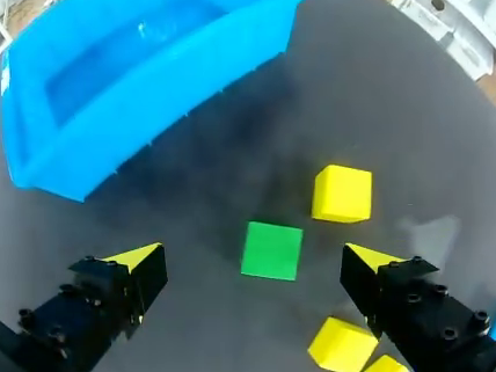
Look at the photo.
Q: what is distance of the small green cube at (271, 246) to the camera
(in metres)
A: 0.123 m.
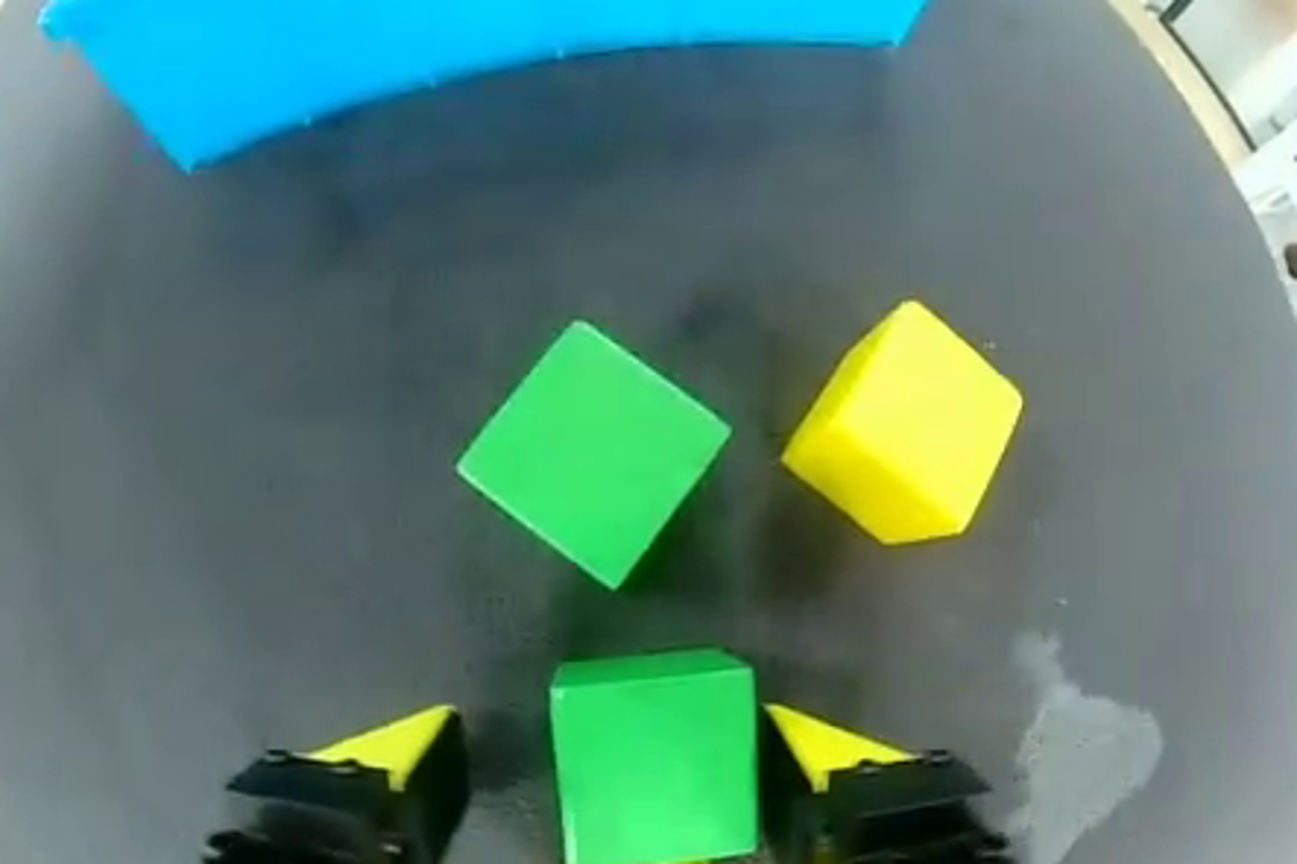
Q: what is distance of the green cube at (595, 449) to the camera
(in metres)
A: 0.087 m.
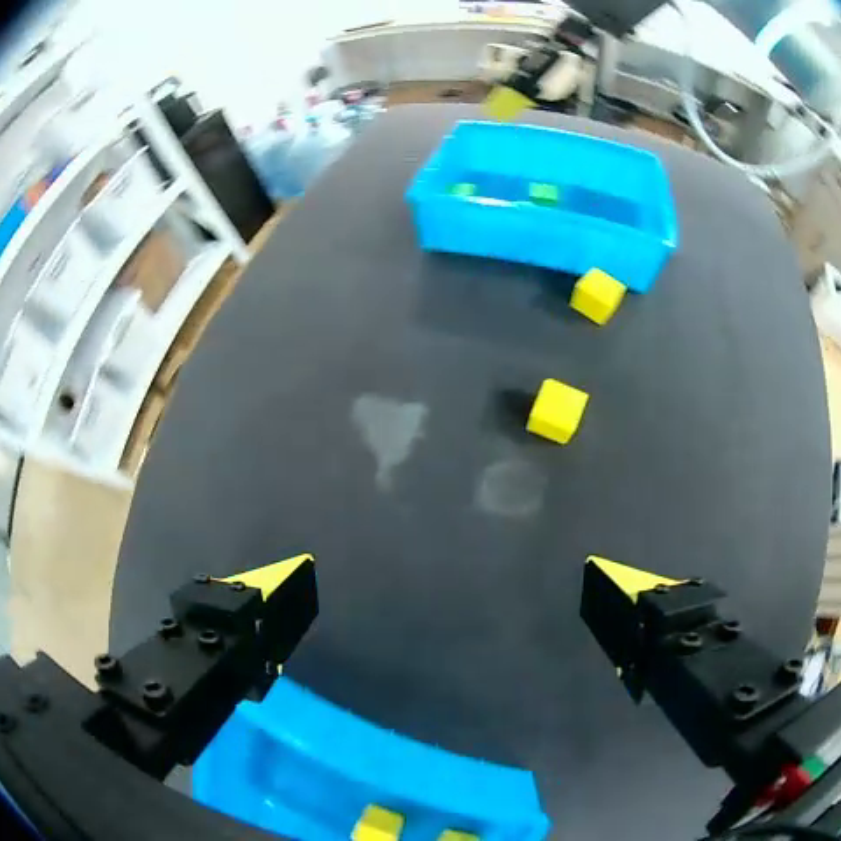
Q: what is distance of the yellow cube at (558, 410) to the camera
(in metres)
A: 0.235 m.
